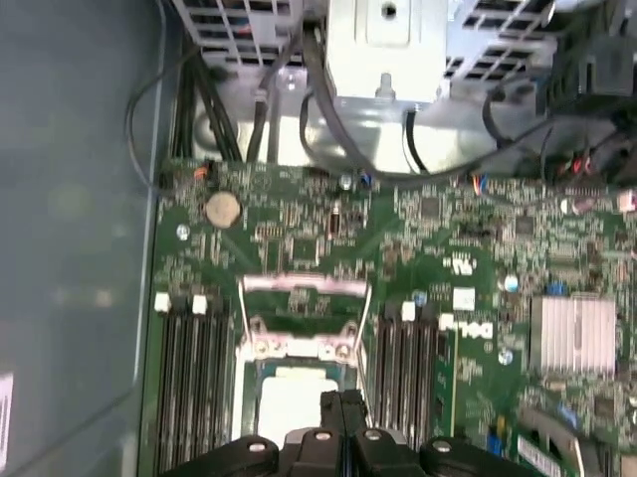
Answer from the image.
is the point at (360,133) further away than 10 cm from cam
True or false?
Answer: True.
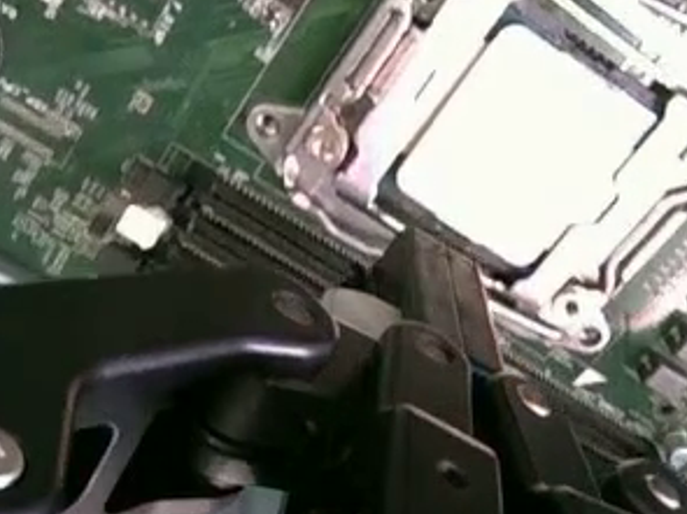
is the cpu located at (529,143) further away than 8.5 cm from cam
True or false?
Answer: True.
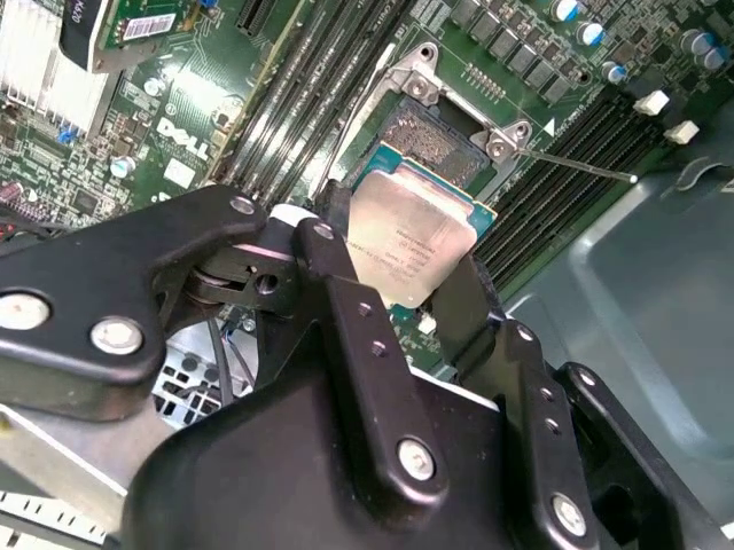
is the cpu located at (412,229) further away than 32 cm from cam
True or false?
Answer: False.
